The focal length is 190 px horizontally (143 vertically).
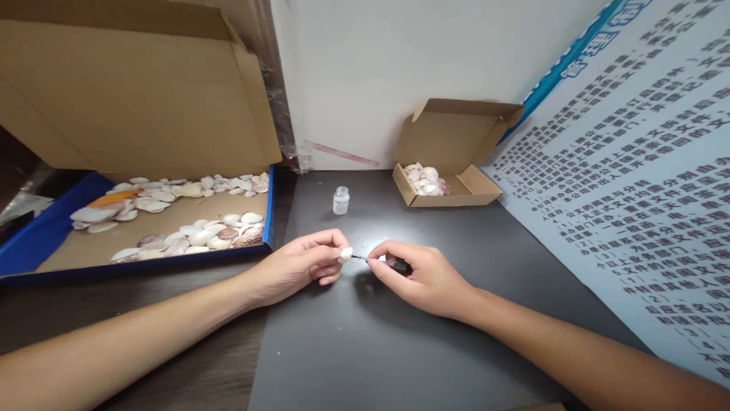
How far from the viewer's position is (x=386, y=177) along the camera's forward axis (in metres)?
0.435

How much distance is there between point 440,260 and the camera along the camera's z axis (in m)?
0.200

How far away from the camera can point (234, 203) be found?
31.3 centimetres

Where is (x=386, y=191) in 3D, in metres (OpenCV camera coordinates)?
(0.043, -0.037, 0.393)

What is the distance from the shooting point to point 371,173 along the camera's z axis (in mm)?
443

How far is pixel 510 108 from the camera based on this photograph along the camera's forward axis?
31.7 centimetres

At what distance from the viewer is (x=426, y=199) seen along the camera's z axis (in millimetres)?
367

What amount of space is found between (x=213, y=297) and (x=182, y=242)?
0.141m

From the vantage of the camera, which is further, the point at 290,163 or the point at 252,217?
the point at 290,163

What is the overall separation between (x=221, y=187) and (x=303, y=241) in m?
0.242

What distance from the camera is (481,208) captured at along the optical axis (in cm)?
39.4

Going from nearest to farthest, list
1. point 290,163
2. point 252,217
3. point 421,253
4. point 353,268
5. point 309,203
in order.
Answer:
point 421,253 → point 353,268 → point 252,217 → point 309,203 → point 290,163

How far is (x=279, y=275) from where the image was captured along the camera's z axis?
169mm

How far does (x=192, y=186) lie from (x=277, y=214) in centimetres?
16.1

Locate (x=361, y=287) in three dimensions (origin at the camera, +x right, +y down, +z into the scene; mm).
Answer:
(-5, 134, 236)

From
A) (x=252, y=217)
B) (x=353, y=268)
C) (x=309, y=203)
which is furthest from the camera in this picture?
(x=309, y=203)

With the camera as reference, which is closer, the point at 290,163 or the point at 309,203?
the point at 309,203

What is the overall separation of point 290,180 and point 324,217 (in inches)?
5.12

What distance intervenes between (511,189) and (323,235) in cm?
38.1

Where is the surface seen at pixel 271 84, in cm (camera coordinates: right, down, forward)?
(-12.6, -21.5, 25.5)

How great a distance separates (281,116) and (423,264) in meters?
0.332

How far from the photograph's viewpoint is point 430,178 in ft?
1.061
